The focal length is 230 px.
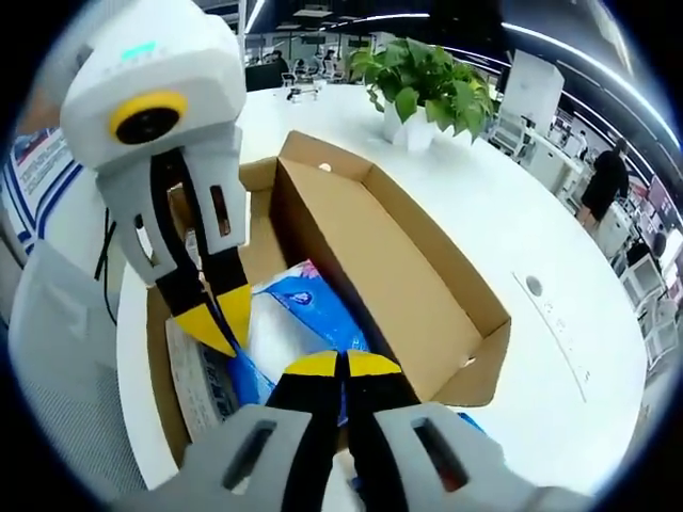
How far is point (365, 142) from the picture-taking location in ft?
1.725

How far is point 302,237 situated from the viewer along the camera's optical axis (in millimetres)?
222

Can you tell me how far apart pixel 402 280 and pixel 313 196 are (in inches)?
4.65

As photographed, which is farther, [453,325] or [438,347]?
[453,325]

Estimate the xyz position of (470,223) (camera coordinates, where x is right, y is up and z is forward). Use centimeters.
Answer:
(22.4, 5.0, 34.7)

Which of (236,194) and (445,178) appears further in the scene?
(445,178)

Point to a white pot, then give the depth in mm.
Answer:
[412,132], 481 mm

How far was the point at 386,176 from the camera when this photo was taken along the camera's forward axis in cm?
32.0

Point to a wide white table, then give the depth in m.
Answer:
[502, 229], 0.349 m

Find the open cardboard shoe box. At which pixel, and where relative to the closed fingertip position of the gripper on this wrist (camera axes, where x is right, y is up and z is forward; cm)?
(427, 320), offset (5.7, 0.0, 3.8)

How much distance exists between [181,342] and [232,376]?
51mm

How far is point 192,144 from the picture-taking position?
79 mm

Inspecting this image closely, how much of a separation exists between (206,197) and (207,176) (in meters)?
0.011

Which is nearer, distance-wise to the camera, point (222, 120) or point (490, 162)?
point (222, 120)

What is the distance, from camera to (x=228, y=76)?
0.161 ft

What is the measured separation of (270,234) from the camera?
0.289m

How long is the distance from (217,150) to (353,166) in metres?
0.264

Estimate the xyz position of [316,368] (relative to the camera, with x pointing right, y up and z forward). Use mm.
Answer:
(-11, -50, 86)

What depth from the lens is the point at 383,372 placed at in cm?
8.2

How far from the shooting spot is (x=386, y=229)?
0.265 m
